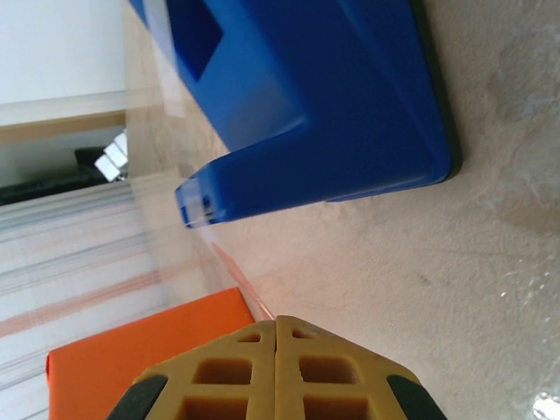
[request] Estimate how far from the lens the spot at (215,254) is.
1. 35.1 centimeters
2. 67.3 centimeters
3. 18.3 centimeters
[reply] 1
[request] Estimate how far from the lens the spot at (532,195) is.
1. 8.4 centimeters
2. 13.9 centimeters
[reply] 1
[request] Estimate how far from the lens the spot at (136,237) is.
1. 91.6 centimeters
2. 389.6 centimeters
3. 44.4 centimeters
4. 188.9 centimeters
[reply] 1
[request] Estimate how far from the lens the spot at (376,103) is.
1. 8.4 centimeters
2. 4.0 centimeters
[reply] 1
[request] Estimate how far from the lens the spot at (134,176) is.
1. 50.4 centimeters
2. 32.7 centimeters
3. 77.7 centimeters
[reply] 3
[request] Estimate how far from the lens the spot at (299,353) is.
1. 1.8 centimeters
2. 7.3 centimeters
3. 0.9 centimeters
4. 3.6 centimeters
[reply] 2
